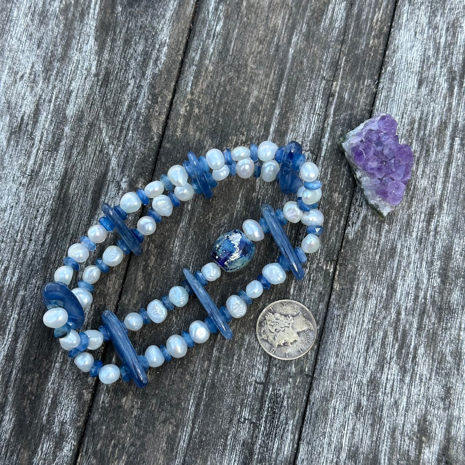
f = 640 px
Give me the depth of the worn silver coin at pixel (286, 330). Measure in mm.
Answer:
about 189 mm
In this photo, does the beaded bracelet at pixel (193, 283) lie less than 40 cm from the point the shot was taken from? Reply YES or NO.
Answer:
YES
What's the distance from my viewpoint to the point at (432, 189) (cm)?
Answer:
about 19.6 cm
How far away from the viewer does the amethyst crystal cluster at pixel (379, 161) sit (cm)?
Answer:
about 18.9 cm
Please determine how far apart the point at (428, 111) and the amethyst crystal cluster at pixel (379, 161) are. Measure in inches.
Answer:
about 1.0 in
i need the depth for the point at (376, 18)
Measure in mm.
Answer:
about 201 mm
